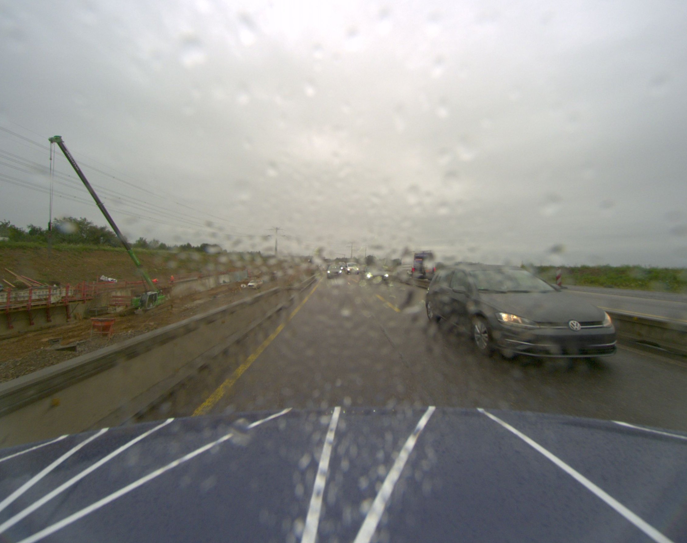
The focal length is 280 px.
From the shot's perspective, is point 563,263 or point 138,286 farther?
point 138,286

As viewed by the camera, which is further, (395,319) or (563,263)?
(563,263)

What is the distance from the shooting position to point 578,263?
26795 mm

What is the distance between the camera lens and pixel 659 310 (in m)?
9.49

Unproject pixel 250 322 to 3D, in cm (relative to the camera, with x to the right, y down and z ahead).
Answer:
(-223, 121, 667)

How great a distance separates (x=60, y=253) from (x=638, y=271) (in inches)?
2593

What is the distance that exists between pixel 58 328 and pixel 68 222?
4805 centimetres

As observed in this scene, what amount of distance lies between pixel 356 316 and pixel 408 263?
53.2ft

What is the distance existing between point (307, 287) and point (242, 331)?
1313 cm

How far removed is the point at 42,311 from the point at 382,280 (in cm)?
3589

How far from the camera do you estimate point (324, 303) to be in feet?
40.0

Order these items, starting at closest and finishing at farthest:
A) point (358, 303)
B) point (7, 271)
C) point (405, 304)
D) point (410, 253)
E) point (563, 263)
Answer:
point (405, 304) < point (358, 303) < point (410, 253) < point (563, 263) < point (7, 271)

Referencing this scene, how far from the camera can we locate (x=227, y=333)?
531 cm

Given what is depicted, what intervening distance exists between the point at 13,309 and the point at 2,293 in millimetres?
5598

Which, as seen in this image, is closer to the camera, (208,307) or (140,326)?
(140,326)

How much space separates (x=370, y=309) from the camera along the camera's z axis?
34.1 ft

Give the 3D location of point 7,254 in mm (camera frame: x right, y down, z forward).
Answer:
(-41206, -2108, 33473)

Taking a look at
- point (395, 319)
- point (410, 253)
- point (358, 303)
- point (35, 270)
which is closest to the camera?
point (395, 319)

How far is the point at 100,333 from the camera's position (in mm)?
21430

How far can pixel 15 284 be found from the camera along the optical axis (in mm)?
29578

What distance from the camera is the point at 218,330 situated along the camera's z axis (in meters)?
4.85

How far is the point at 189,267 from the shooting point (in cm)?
6664

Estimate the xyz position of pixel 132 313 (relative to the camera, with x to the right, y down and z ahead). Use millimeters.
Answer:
(-25346, 5073, 33193)
